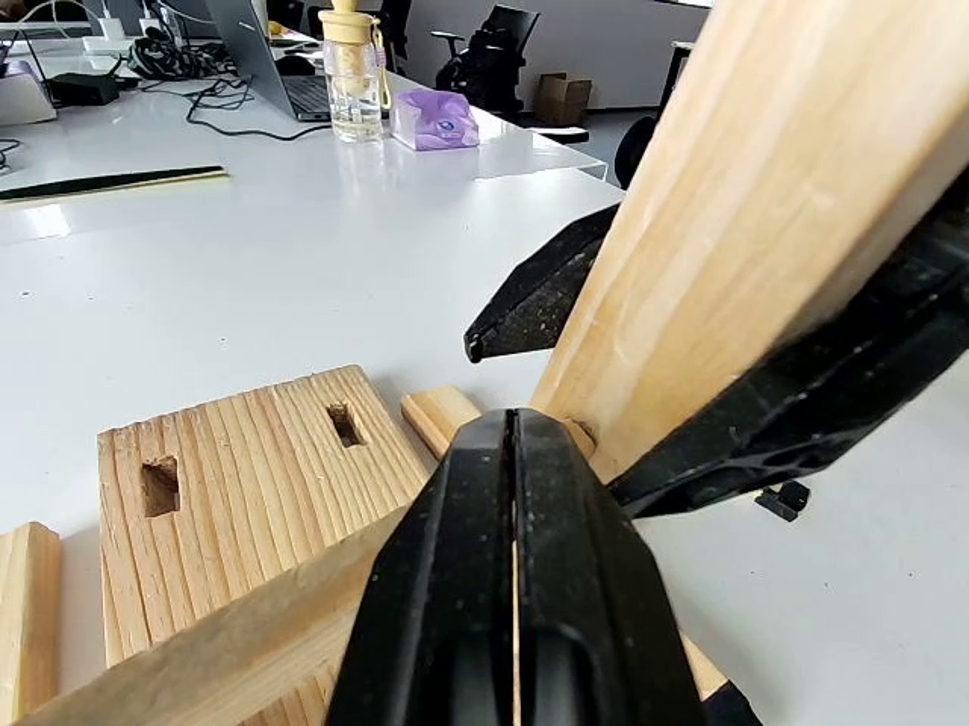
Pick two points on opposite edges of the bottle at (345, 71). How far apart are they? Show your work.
Actual size ≈ 7.3 cm
Endpoints: (326, 74), (380, 66)
Size in pixels = sqrt((380 - 326)^2 + (74 - 66)^2) = 55 px
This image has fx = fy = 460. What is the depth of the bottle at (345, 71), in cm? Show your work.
Depth = focal length * actual size / size in pixels = 460 * 7.3 / 55 = 61.1 cm
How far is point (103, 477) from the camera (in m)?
0.196
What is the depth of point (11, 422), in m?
0.239
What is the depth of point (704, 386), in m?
0.083
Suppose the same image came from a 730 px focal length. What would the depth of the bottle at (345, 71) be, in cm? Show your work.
Depth = focal length * actual size / size in pixels = 730 * 7.3 / 55 = 96.9 cm
